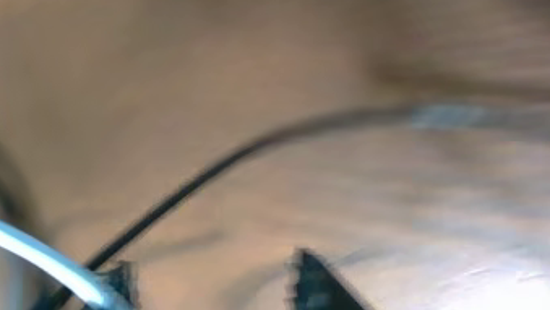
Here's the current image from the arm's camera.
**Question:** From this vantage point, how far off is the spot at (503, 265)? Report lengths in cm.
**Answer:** 19 centimeters or so.

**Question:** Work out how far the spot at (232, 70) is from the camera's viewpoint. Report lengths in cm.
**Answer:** It's 27 centimeters away.

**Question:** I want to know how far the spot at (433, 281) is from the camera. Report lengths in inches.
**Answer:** 8 inches.

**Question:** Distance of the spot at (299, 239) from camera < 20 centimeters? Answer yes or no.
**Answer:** no

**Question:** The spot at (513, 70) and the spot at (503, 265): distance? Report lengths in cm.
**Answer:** It comes to 7 centimeters.

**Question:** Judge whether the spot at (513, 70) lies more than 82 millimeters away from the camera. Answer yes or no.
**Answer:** yes

